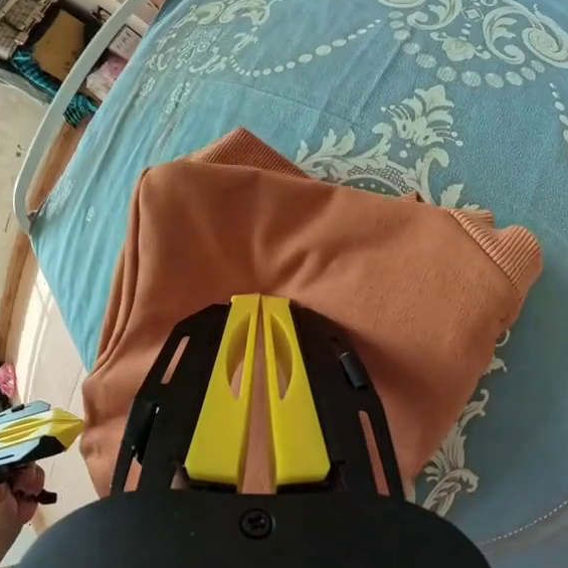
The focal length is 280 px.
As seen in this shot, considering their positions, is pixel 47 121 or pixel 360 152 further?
pixel 47 121

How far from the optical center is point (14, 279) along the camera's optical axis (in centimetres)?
227.0

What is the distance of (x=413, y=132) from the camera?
241 mm

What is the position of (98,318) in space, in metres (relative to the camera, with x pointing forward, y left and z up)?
(0.395, 0.302, -0.052)

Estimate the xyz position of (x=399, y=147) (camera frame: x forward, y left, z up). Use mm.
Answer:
(245, -112, 132)

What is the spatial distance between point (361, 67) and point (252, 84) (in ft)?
0.486

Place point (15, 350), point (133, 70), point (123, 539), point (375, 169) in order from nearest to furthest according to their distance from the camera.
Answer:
point (123, 539)
point (375, 169)
point (133, 70)
point (15, 350)

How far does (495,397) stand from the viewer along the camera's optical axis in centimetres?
18.2

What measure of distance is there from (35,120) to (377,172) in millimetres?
3243

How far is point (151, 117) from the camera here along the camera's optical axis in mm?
425

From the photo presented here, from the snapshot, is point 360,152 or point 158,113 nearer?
point 360,152

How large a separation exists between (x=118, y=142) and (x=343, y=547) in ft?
2.072

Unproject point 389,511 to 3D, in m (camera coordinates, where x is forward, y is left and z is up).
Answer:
(0.044, -0.023, -0.046)

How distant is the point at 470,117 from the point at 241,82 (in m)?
0.298

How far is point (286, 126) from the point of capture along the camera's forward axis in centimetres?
30.3

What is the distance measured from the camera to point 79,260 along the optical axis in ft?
1.476

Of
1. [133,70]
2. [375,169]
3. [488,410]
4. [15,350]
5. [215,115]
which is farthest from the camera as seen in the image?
[15,350]

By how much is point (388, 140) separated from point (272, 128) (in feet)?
0.446

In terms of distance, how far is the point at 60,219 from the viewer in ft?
1.702

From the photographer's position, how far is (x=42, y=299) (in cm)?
198.8

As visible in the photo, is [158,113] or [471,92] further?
[158,113]

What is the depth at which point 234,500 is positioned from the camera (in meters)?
0.045

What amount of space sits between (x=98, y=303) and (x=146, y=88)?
0.435m
